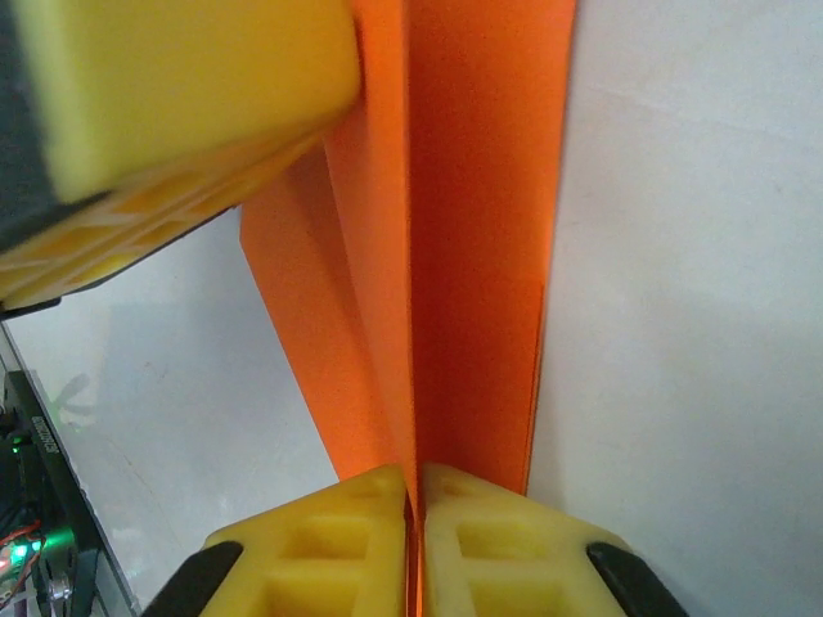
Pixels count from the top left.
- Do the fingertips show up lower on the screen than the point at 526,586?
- No.
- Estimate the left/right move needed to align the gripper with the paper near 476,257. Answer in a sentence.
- Lining my fingers up with the paper near 476,257 takes a sideways move of 1.0 centimetres right.
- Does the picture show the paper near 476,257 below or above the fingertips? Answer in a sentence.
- The paper near 476,257 appears above the fingertips in the picture.
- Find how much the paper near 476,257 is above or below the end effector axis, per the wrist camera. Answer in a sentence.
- In the eye-in-hand camera, the up/down gap between the gripper's aim and the paper near 476,257 is 4.1 centimetres up.
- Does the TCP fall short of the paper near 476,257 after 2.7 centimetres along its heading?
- no
